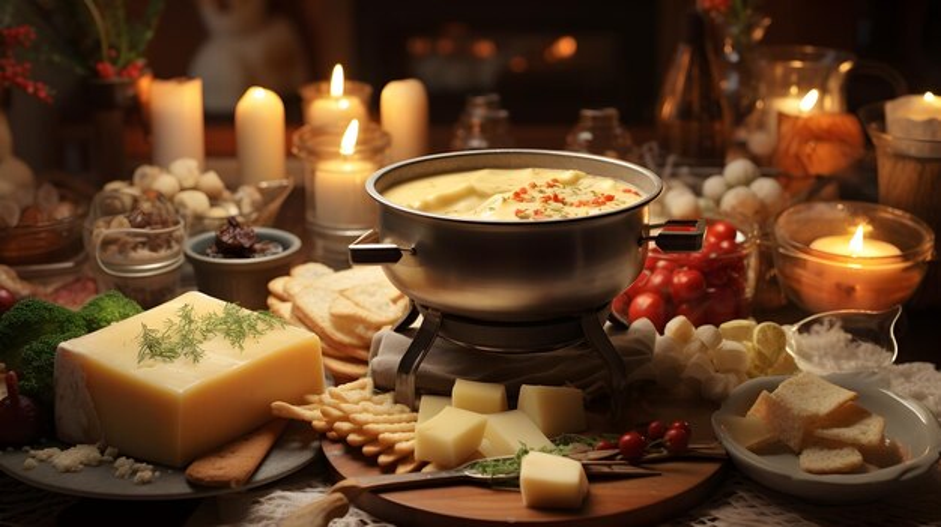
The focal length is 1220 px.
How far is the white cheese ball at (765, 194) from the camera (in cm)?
239.1
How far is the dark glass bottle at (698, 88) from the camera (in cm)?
266.6
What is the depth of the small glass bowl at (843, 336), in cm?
196.1
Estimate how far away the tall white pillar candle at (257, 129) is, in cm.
262.1
